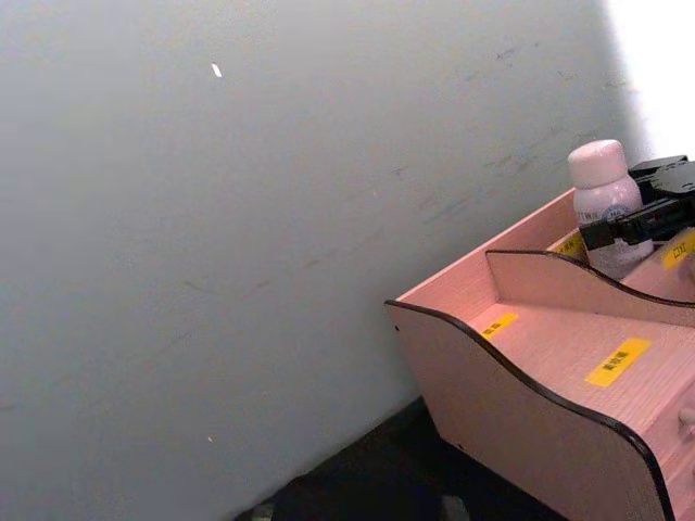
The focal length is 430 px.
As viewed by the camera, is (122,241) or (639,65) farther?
(639,65)

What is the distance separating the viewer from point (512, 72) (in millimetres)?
489

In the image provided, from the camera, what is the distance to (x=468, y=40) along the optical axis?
0.461 m

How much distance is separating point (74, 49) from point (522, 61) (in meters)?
0.451

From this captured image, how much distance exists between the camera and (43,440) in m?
0.358

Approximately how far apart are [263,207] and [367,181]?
11.0cm

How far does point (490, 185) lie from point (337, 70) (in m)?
0.220

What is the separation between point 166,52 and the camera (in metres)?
0.359

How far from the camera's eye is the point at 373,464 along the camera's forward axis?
17.40 inches

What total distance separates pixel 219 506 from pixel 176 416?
0.356ft

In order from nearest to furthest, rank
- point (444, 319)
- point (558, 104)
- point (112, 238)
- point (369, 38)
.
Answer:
point (444, 319) < point (112, 238) < point (369, 38) < point (558, 104)

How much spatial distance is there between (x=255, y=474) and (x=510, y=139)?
46.5cm

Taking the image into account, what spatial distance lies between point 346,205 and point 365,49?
15.5 centimetres

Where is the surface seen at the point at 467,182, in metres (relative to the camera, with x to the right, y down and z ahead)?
(0.134, -0.081, 0.487)

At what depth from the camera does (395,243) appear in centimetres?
46.3

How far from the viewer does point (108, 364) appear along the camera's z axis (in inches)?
14.60

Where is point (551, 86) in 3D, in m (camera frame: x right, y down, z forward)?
(0.244, -0.203, 0.514)

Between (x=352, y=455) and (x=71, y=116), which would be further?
(x=352, y=455)

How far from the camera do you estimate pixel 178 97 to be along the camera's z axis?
0.367m

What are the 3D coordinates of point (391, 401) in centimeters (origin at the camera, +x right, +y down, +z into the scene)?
(4.8, 16.8, 48.7)

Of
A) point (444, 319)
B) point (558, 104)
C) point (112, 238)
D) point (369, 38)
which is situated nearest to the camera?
point (444, 319)

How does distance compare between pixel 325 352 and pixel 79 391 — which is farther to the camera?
pixel 325 352

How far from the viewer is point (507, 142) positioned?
501mm
